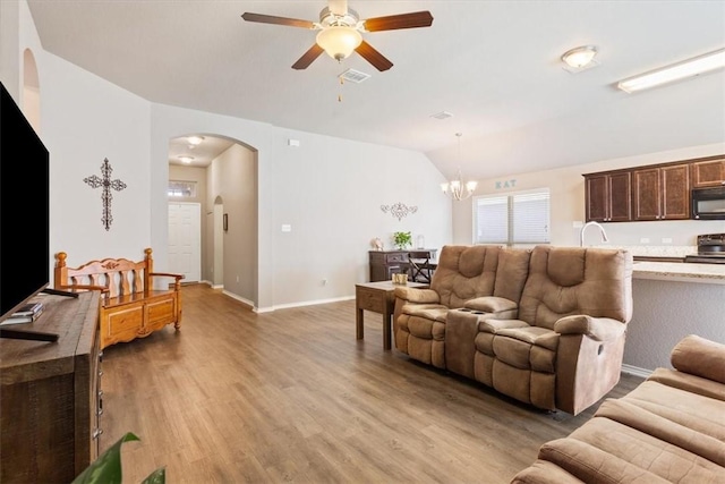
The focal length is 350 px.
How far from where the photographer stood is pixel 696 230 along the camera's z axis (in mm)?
5023

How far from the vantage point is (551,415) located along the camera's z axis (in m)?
2.36

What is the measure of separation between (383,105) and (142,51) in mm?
2912

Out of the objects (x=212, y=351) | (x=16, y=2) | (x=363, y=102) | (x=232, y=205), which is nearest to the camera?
(x=16, y=2)

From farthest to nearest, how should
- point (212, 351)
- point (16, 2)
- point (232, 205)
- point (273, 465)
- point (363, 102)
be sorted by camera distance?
point (232, 205)
point (363, 102)
point (212, 351)
point (16, 2)
point (273, 465)

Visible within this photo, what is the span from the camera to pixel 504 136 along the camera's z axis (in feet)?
21.2

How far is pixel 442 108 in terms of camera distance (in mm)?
5102

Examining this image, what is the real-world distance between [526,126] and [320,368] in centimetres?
534

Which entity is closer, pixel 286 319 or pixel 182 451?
pixel 182 451

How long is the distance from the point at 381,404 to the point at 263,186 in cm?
418

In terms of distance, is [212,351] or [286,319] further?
[286,319]

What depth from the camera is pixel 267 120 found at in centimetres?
556

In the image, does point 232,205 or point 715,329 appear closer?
point 715,329

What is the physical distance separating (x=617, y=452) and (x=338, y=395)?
6.36ft

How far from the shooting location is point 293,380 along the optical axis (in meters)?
2.99

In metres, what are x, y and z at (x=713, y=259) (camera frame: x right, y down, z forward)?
(4.68, 0.23, 4.65)

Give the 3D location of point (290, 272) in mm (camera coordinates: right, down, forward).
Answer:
(-1252, 532, 6062)

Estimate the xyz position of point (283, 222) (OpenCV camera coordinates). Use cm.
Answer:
(-135, -33, 599)

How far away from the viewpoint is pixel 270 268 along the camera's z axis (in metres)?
5.79

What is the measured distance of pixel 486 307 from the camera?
2.90 meters

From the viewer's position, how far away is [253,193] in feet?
19.6

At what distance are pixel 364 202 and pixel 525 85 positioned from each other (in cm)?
356

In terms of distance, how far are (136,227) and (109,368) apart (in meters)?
1.93
